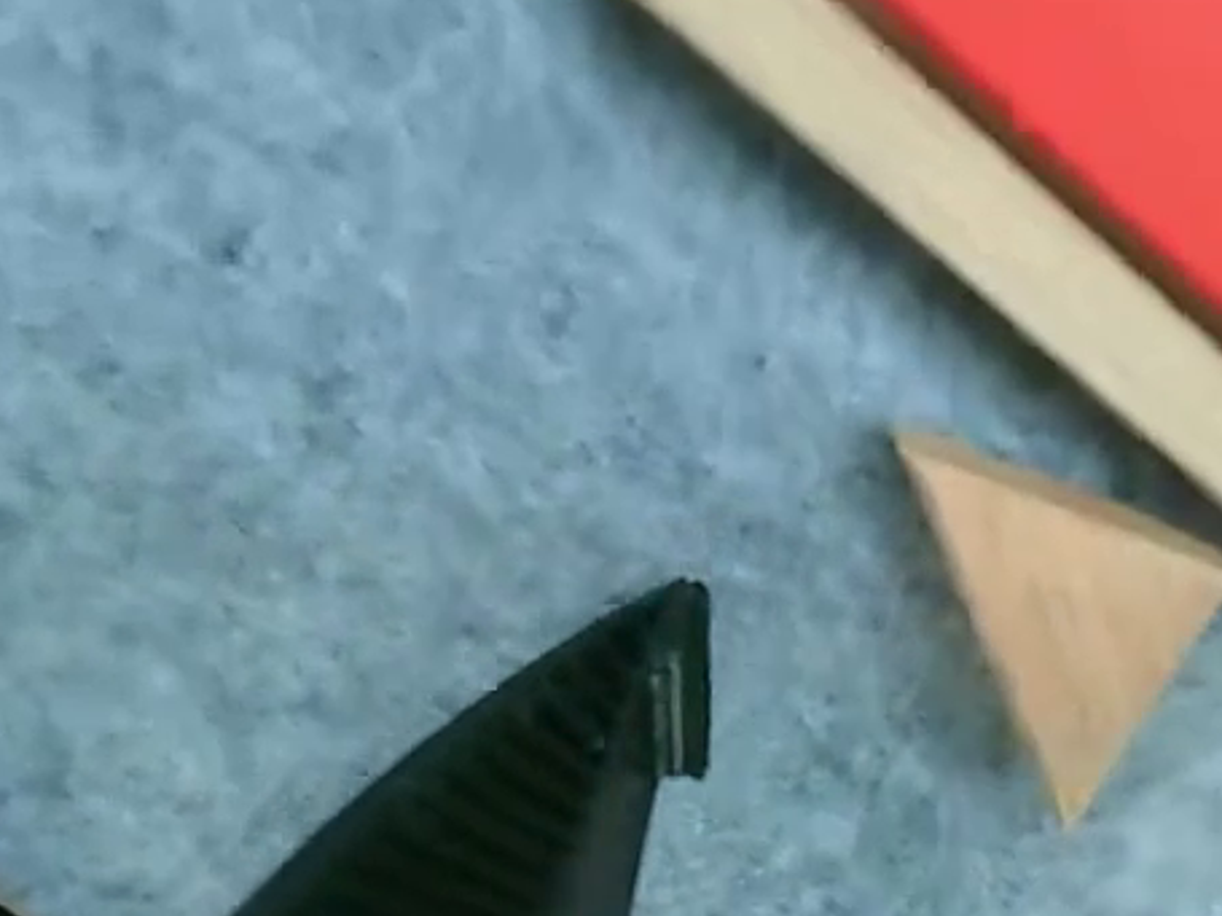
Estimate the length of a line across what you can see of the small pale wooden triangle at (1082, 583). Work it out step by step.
Real size: about 2.2 cm
Edges: (972, 630), (1192, 537)
Size in the image = sqrt((1192 - 972)^2 + (630 - 537)^2) = 239 px
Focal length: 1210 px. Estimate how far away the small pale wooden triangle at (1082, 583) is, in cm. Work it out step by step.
Distance = focal length * real size / size in the image = 1210 * 2.2 / 239 = 11.1 cm
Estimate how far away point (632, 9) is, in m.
0.102
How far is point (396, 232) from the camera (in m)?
0.110
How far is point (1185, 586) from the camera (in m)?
0.112
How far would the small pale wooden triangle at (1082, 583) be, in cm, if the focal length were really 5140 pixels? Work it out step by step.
Distance = focal length * real size / size in the image = 5140 * 2.2 / 239 = 47.3 cm
